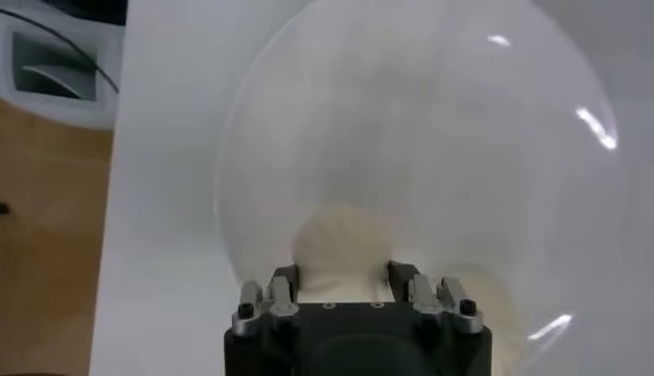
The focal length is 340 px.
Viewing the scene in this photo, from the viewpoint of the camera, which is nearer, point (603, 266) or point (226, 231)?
point (226, 231)

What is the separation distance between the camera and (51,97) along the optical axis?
74.5cm

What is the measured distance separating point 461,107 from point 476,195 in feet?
0.235

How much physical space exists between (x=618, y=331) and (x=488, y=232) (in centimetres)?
15.5

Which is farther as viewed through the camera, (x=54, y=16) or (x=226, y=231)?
(x=54, y=16)

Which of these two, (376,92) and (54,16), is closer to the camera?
(376,92)

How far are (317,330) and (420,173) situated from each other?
0.165 m

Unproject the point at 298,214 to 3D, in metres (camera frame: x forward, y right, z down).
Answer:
(0.259, -0.024, 0.015)

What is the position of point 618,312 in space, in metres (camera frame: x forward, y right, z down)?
(0.294, 0.255, 0.104)

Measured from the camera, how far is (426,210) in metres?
0.271

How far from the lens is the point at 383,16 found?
0.245 meters

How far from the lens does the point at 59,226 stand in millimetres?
972

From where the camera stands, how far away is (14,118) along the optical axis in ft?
3.092

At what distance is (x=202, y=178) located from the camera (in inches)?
10.19

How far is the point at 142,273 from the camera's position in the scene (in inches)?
10.21

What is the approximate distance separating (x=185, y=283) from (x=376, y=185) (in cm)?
16.8

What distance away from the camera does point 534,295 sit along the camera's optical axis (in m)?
0.283

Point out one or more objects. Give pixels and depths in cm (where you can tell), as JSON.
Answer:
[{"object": "steamed baozi", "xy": [342, 250]}, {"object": "plate", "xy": [409, 113], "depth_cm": 26.3}]
